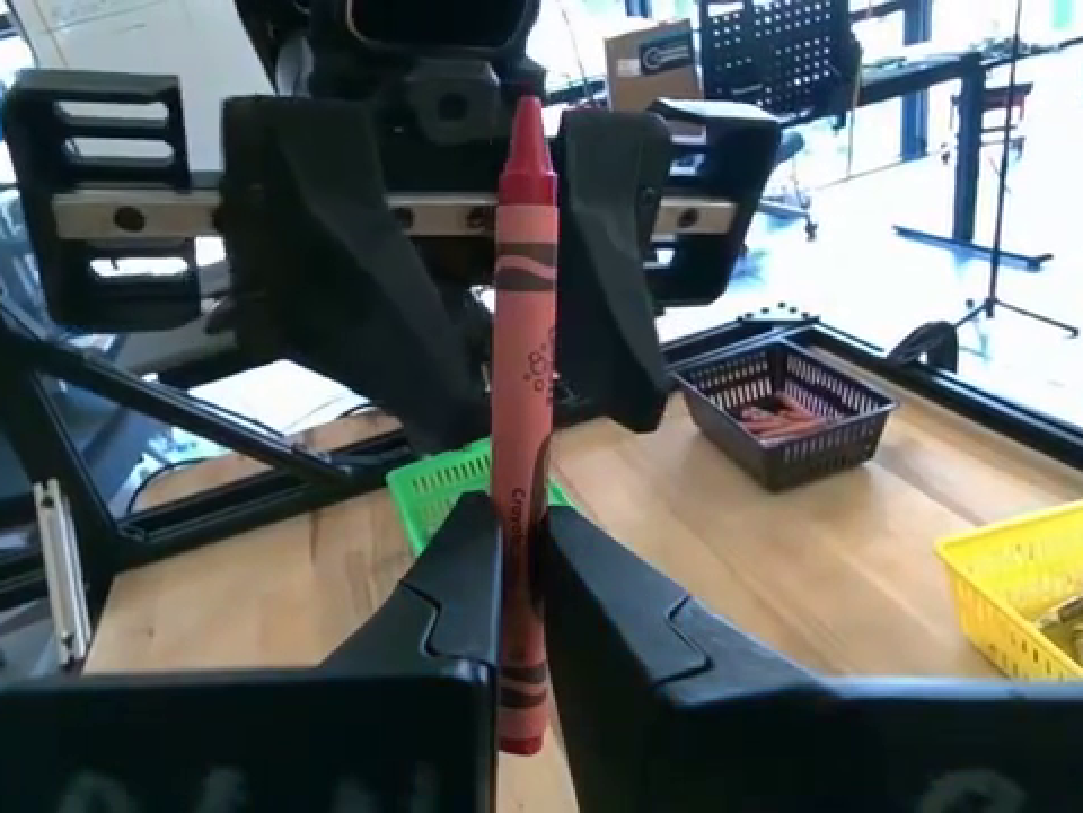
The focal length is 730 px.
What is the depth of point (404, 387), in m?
0.13
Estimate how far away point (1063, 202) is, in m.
3.13
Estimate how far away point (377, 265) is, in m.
0.13
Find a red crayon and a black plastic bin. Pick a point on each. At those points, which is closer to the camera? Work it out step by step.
Red crayon: pixel (526, 272), depth ≈ 9.2 cm
Black plastic bin: pixel (736, 382), depth ≈ 68.7 cm
Compare the depths: 9.2 < 68.7
Closer to the camera: red crayon
